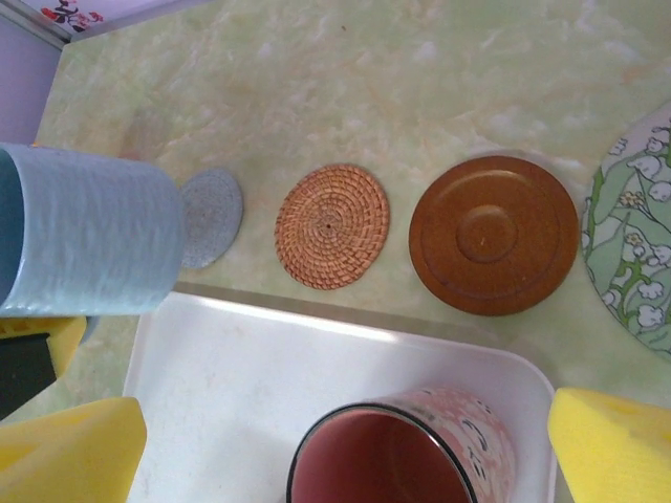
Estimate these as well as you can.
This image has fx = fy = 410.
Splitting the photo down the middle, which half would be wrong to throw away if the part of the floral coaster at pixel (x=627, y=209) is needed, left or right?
right
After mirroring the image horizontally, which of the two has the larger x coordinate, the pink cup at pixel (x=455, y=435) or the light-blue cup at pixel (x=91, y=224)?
the light-blue cup
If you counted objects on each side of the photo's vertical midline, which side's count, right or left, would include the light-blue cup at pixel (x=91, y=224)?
left
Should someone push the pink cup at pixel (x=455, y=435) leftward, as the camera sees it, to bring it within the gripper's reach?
yes
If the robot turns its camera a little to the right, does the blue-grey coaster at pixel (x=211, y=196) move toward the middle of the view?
no
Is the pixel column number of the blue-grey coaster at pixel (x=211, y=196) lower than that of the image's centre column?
yes
